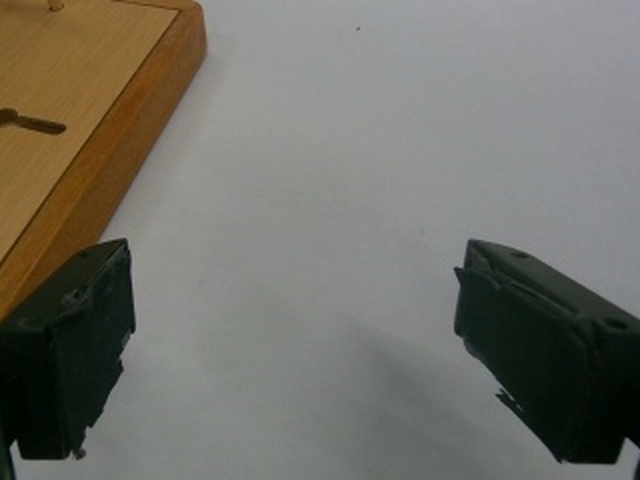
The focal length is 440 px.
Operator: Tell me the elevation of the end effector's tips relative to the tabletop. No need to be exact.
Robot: 2cm
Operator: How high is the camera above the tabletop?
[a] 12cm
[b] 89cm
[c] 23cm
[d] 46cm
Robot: [a] 12cm
